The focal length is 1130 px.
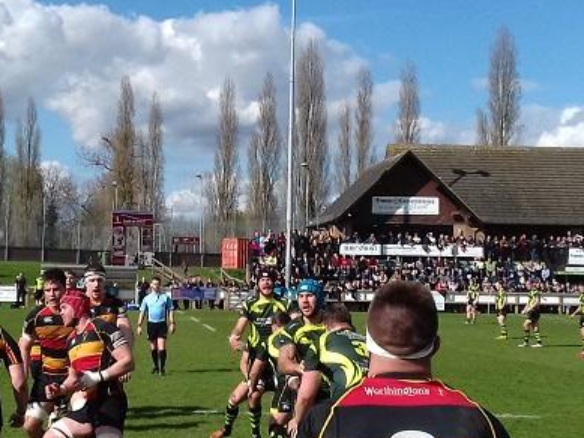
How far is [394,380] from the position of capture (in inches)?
131

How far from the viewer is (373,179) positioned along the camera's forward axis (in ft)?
222

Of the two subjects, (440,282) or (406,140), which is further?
(406,140)

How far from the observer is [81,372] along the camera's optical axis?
9.81 metres

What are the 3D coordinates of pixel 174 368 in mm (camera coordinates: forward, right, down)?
(23775, -2472, 3142)

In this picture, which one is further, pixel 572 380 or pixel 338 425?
pixel 572 380

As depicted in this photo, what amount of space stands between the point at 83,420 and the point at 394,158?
6432 cm

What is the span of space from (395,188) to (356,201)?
262cm

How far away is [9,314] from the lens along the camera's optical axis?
1685 inches

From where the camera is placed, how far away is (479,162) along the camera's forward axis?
7224 centimetres

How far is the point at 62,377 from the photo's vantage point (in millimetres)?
10795

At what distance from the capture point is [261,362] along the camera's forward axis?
1345 cm

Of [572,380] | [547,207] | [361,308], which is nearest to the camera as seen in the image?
[572,380]

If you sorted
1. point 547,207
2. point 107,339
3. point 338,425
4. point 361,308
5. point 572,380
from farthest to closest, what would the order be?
1. point 547,207
2. point 361,308
3. point 572,380
4. point 107,339
5. point 338,425

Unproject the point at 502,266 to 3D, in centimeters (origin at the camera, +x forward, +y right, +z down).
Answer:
(6068, 1106, 248)

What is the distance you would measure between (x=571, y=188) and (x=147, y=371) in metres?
50.8

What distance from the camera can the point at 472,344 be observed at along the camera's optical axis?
109 feet

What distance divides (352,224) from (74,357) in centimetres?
5722

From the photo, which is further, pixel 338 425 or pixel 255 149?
pixel 255 149

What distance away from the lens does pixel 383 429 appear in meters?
3.25

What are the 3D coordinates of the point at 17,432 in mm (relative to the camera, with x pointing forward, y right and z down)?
(14108, -3458, 2693)

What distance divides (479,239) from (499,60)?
60.0ft

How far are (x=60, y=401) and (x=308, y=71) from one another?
66729mm
